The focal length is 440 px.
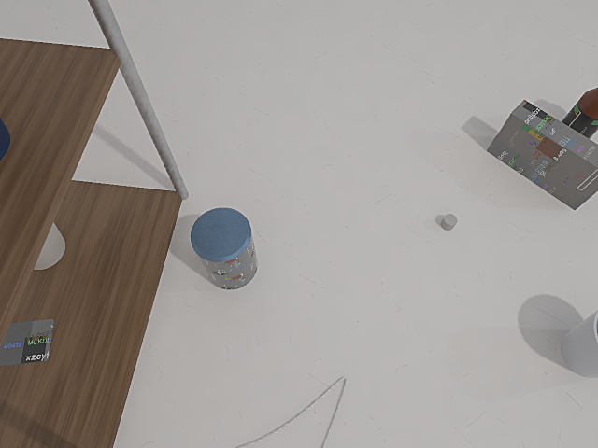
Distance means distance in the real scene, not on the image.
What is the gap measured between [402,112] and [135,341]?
0.558m

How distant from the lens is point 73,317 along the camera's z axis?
1.892 feet

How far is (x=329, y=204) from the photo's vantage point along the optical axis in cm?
67.2

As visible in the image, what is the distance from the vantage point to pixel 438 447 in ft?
1.708

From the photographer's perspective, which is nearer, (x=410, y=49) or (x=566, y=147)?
(x=566, y=147)

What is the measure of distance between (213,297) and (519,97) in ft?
2.077

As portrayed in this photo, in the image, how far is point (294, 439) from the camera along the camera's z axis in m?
0.523

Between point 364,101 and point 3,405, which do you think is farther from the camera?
point 364,101

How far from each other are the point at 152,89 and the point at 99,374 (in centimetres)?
48.9

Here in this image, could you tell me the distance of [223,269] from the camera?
534mm

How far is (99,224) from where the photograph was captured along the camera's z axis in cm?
64.0

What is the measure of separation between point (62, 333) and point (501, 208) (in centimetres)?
65.2

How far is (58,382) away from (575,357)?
64.2 centimetres

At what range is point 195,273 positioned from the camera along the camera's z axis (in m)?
0.618

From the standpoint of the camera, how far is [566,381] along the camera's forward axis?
0.557 meters

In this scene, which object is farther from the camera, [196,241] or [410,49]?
[410,49]

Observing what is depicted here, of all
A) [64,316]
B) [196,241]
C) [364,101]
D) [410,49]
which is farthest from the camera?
[410,49]

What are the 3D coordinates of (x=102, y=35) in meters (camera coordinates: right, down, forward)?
(-0.379, -0.365, 0.839)

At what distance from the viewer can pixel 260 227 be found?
2.143ft

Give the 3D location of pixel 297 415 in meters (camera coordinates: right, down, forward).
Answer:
(-0.002, 0.235, 0.532)

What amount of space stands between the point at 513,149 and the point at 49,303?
0.712 metres

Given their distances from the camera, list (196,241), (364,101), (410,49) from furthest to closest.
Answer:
1. (410,49)
2. (364,101)
3. (196,241)

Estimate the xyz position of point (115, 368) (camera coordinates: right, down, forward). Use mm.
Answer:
(-231, 182, 548)
